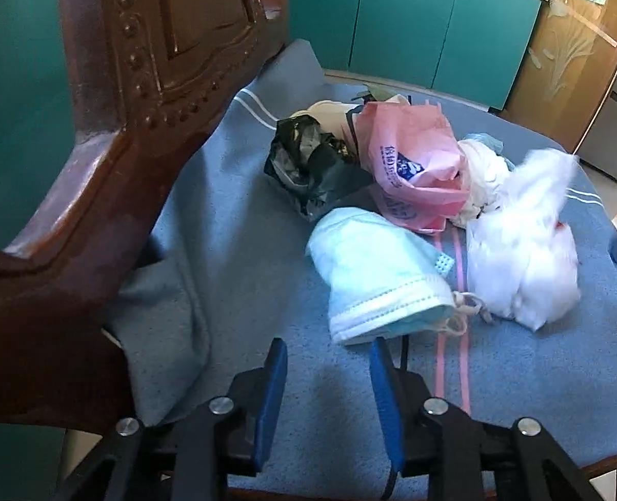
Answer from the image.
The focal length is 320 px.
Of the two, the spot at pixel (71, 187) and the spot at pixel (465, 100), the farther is the spot at pixel (465, 100).
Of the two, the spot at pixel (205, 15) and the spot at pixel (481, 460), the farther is the spot at pixel (205, 15).
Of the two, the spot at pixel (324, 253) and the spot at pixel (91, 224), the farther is the spot at pixel (324, 253).
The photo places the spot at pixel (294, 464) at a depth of 107 millimetres.
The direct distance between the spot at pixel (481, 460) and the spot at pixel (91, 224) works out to 131 millimetres.
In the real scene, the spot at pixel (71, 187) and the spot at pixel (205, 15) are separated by 119 millimetres, point to point.
